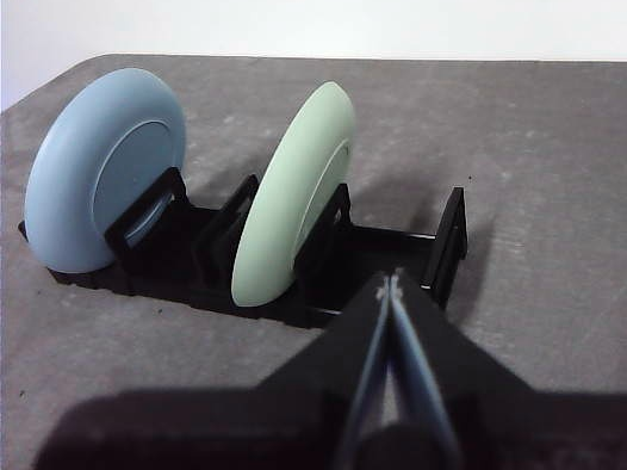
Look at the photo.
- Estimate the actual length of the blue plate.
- Approx. 184 mm.
